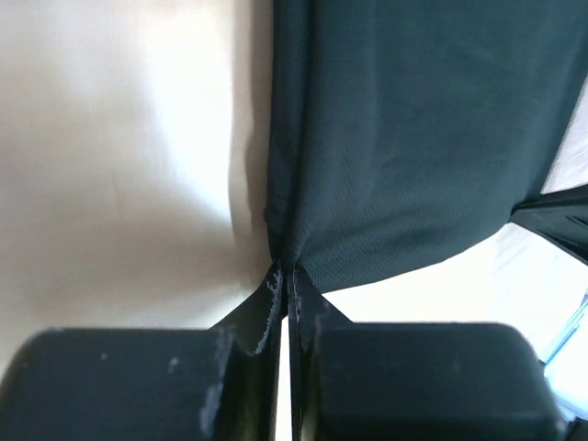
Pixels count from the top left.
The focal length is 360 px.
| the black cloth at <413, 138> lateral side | right |
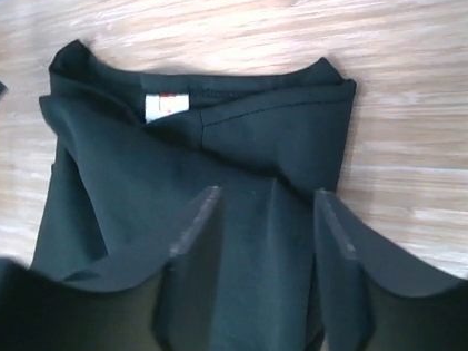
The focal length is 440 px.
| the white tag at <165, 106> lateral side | left |
